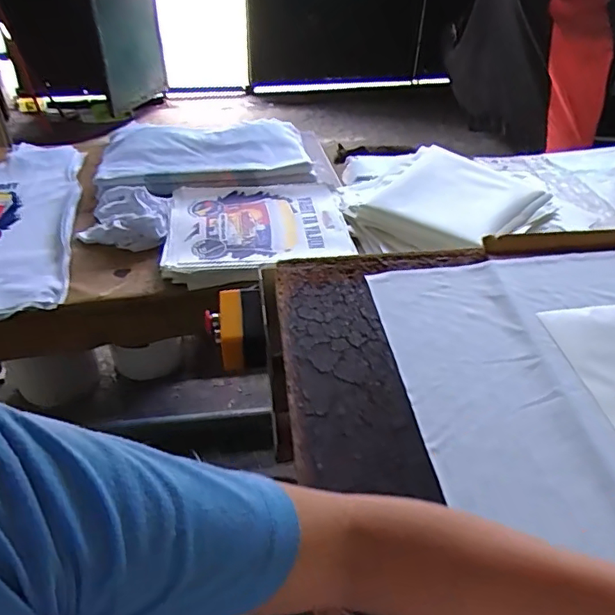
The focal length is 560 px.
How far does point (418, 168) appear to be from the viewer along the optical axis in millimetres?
1354

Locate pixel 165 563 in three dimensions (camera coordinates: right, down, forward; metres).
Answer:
(-0.058, 0.105, 0.227)

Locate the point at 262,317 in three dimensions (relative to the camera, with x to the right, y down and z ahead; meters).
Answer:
(-0.067, 0.015, 0.826)

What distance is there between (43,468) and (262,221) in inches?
43.04

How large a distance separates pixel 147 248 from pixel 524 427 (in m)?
0.897

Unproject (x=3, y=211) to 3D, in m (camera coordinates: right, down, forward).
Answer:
(-0.754, -0.239, 1.379)

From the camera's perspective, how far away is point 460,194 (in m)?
1.261

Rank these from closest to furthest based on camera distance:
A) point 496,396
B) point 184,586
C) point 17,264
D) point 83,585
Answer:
point 83,585
point 184,586
point 496,396
point 17,264

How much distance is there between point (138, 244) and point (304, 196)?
0.408 metres

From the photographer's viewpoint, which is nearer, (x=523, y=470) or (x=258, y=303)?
(x=523, y=470)

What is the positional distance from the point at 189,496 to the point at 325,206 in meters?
1.115

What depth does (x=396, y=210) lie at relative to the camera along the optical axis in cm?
128.1

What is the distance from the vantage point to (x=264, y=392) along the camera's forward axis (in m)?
1.930

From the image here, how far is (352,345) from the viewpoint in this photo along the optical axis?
0.739m

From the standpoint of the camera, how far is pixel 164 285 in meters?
1.122

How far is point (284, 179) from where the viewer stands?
1406 mm

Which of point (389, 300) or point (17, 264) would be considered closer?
point (389, 300)

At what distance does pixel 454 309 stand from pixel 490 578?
20.69 inches

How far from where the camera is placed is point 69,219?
4.287ft

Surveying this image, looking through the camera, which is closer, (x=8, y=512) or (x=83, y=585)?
(x=8, y=512)

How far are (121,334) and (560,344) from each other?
87.0 cm

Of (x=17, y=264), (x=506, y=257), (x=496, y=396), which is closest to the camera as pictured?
(x=496, y=396)

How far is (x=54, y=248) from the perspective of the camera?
1199mm
